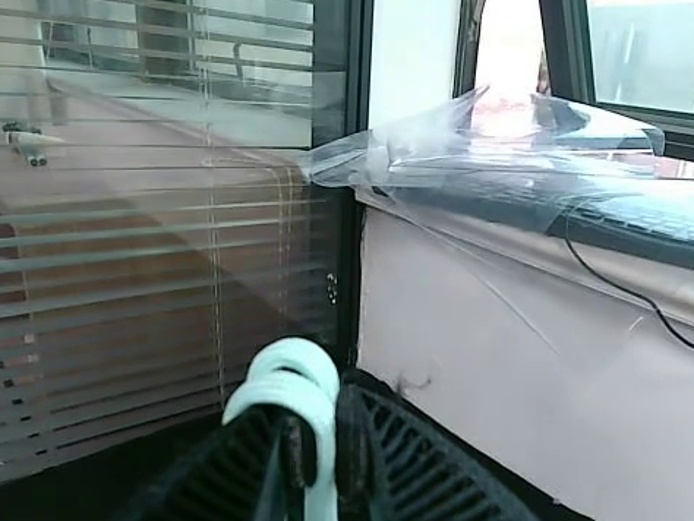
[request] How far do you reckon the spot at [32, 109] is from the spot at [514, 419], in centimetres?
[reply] Close to 49.9 centimetres.
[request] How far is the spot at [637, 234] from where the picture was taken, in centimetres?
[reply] Roughly 48.5 centimetres from the viewpoint.
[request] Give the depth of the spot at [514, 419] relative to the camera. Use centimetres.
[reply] Roughly 62.1 centimetres.
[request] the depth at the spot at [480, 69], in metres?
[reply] About 0.774 metres from the camera.
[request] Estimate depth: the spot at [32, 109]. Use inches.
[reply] Approximately 21.4 inches.
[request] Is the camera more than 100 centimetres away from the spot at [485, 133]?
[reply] no
